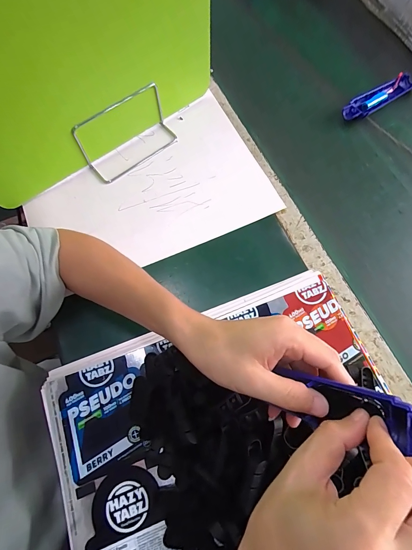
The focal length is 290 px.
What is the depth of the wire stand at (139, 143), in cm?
44.9
